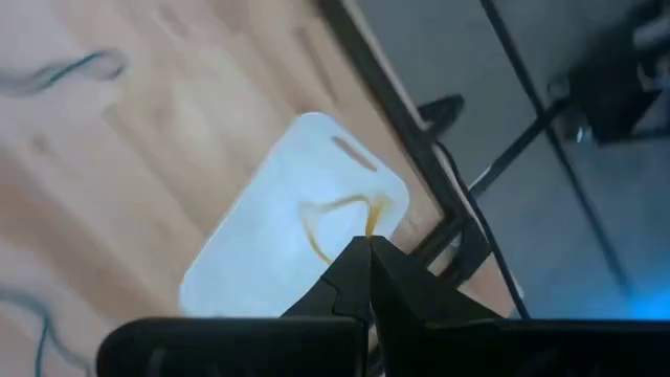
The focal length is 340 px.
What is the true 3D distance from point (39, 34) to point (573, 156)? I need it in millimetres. around 2006 mm
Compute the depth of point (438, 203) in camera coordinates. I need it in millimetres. around 452 mm
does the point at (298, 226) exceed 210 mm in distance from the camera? yes
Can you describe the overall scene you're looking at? I'm looking down at a light wooden surface with a white, round-cornered board that has a slot near one end and a yellowish band or strip on it. Blurry teal cords or loops lie on the left, and my black gripper is at the bottom. Beyond the dark edge of the surface there is a grey floor with black bars, a cable and a blue glow.
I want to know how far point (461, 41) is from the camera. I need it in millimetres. around 1423 mm
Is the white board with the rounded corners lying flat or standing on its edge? Lying flat
